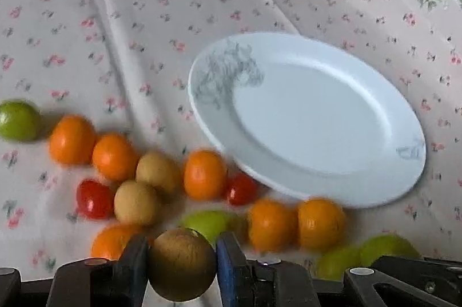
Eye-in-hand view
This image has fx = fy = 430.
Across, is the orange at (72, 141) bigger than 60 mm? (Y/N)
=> N
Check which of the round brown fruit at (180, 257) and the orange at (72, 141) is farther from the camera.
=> The orange sits farther back.
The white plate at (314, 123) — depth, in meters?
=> About 0.325 m.
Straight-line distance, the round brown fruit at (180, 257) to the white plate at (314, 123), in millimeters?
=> I'd say 224 mm.
